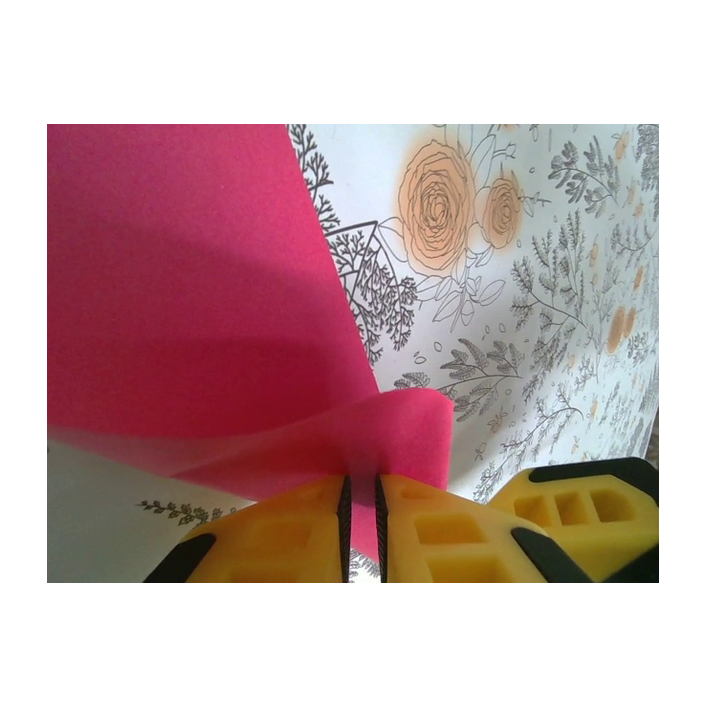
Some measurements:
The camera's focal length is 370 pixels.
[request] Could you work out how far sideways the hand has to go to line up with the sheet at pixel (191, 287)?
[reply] Left: 3.2 centimetres
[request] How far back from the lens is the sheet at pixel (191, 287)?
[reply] 6.9 centimetres
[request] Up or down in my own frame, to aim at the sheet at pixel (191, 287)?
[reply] Up
